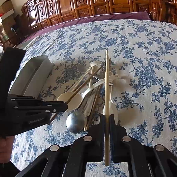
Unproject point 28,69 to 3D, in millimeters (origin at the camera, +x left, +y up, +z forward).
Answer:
(259, 79, 402)

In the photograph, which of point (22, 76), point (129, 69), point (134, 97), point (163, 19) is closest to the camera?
point (134, 97)

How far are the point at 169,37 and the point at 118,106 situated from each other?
393 millimetres

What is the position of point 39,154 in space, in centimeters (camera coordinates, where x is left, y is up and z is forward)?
(13.3, -16.1, 21.0)

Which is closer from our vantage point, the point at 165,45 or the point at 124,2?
the point at 165,45

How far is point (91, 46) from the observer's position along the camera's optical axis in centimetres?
40.2

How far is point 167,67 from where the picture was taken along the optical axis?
0.792 feet

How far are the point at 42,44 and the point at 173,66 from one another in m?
0.70

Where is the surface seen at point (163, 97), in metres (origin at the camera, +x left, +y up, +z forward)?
(-0.170, -0.020, 0.199)

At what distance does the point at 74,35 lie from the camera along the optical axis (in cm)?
52.2

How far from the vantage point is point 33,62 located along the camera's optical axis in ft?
1.34

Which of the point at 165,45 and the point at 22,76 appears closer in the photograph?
the point at 165,45

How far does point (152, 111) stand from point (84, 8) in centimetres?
135.7

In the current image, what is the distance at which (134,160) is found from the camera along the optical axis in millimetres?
50

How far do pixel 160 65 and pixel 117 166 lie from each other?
11.12 inches

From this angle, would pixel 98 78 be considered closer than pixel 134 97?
No

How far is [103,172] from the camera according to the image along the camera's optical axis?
0.505 feet

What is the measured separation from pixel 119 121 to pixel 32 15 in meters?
2.01

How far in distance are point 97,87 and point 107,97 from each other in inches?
5.00

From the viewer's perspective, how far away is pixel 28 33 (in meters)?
1.57

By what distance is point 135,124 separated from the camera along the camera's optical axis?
189mm

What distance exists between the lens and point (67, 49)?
439 millimetres

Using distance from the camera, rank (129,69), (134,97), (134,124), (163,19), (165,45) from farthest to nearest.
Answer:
1. (163,19)
2. (165,45)
3. (129,69)
4. (134,97)
5. (134,124)
